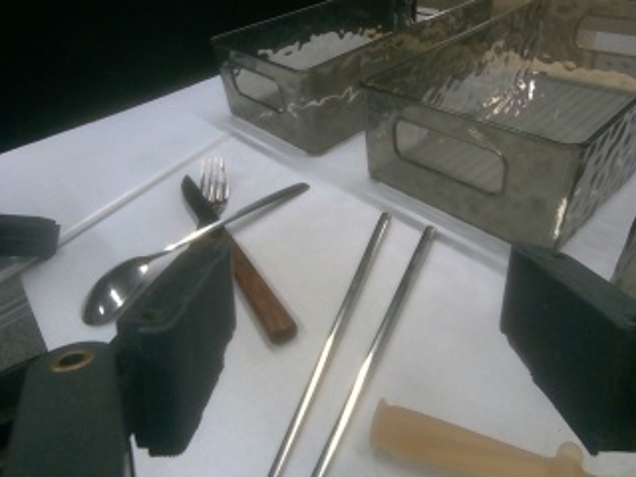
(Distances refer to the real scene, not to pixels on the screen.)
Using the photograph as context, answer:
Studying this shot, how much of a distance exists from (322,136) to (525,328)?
11.85 inches

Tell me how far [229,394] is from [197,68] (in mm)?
846

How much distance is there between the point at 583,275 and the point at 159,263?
0.265m

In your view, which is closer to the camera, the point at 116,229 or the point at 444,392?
the point at 444,392

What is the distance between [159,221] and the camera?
337 mm

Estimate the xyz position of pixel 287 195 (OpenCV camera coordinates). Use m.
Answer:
(-0.024, -0.033, 0.336)

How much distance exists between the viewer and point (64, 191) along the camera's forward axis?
0.390m

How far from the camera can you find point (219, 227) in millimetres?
307

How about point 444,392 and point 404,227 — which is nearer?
point 444,392

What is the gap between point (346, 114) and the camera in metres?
0.377

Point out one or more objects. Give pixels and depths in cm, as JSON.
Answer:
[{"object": "tan wooden handle", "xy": [464, 442], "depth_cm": 16.8}]

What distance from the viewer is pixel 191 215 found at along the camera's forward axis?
0.337 meters

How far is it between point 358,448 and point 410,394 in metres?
0.035

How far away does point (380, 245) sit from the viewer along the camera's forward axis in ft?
0.927

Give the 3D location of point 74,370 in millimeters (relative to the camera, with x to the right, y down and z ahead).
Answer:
(-34, 19, 61)

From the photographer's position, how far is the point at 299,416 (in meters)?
0.200

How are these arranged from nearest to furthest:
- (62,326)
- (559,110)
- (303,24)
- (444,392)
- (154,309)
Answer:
(154,309) < (444,392) < (62,326) < (559,110) < (303,24)

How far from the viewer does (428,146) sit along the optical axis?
0.299 meters
